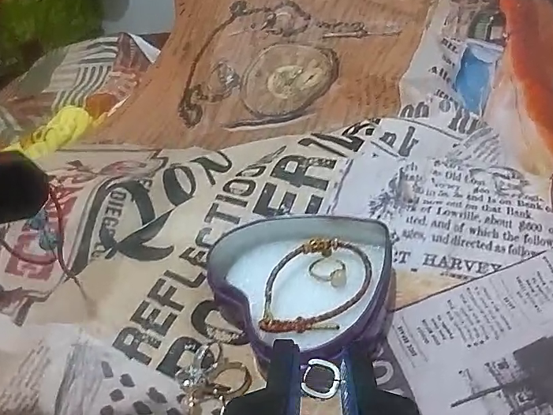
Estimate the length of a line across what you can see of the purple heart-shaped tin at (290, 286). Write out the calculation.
Actual span: about 9.3 cm
Edges: (208, 283), (389, 290)
Apparent span = sqrt((389 - 208)^2 + (290 - 283)^2) = 181 px
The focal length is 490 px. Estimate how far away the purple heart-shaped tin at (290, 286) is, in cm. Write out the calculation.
Distance from the camera = focal length * actual span / apparent span = 490 * 9.3 / 181 = 25.2 cm
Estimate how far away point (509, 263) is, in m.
0.275
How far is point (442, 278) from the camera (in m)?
0.274
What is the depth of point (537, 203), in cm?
30.6
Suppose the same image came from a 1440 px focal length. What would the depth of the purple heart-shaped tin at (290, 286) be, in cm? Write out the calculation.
Distance from the camera = focal length * actual span / apparent span = 1440 * 9.3 / 181 = 74.0 cm
